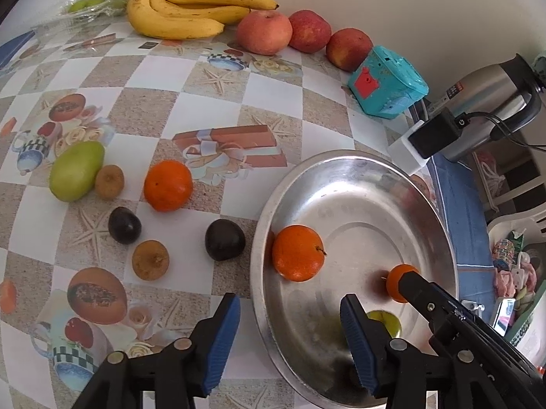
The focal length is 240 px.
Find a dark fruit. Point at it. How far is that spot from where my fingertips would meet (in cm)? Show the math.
Where the fingertips would meet: at (287, 297), depth ~ 13.1 cm
Dark fruit: at (224, 239), depth ~ 15.3 cm
Ahead = object depth - fingertip depth = 15.3 - 13.1 = 2.2 cm
Right of the fingertips ~ -4.1 cm
Down from the fingertips ~ -3.2 cm
Straight-line distance = sqrt(ahead**2 + right**2 + down**2) = sqrt(2.2**2 + (-4.1)**2 + (-3.2)**2) = 5.6 cm
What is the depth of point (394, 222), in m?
0.245
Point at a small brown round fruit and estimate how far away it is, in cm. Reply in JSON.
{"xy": [151, 257], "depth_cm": 13.1}
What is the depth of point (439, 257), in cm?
23.7
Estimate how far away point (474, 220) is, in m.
0.347
